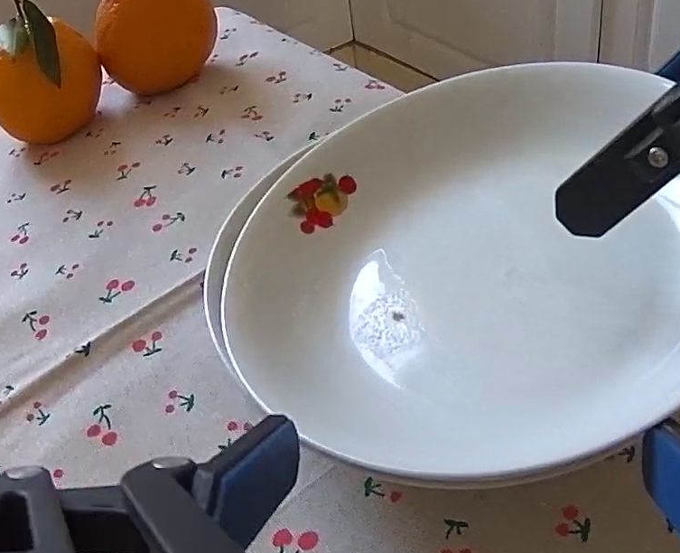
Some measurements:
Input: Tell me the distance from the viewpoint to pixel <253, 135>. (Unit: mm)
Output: About 364 millimeters.
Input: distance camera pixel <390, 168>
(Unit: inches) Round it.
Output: About 10 inches.
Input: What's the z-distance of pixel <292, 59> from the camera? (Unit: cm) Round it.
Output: About 43 centimeters.
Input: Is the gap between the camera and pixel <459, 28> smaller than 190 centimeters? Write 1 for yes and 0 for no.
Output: 1
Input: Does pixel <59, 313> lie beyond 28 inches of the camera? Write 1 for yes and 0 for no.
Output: 0
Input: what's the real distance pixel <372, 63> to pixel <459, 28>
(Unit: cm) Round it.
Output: About 32 centimeters.
